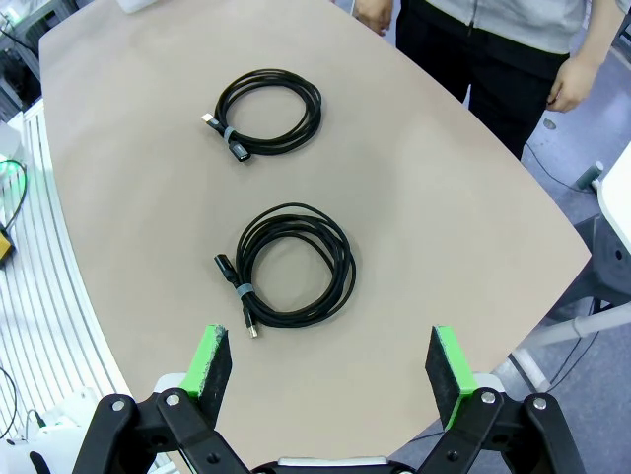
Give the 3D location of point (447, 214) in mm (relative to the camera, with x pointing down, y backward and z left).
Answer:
(-40, -425, -162)

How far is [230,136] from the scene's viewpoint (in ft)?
1.472

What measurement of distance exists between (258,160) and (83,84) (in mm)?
444

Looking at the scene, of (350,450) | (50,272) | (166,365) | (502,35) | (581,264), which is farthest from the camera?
(50,272)

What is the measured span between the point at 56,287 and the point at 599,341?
1871 millimetres

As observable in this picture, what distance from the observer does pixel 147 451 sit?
90mm

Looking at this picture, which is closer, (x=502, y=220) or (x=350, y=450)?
(x=350, y=450)

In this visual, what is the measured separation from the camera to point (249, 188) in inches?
17.53

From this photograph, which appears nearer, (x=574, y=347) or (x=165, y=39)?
(x=165, y=39)

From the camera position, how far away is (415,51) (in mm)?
689

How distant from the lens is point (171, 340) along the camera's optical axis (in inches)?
15.01

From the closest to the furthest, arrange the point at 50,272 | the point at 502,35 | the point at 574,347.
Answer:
the point at 502,35, the point at 50,272, the point at 574,347

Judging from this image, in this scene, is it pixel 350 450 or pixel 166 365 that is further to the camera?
pixel 166 365

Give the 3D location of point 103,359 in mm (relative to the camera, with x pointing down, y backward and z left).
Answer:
(194, -511, 366)

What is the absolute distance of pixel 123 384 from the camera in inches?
19.57

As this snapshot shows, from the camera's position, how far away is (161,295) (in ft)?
1.313

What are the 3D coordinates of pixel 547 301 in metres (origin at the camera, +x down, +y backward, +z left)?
(0.070, -0.383, -0.292)

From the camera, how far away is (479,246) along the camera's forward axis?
411 millimetres

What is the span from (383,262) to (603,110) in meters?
2.271

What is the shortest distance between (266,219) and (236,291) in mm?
91

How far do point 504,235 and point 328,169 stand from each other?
0.243m

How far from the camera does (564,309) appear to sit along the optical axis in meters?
1.164

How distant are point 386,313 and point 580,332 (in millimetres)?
749
